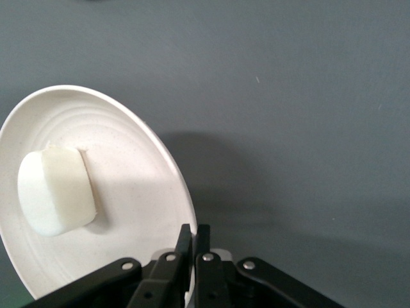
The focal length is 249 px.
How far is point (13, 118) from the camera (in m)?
0.18
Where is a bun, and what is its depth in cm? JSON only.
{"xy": [55, 190], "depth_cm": 16.6}
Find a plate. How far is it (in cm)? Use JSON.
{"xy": [142, 186], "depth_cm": 18.5}
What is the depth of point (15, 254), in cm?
21.3
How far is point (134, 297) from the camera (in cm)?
8.8
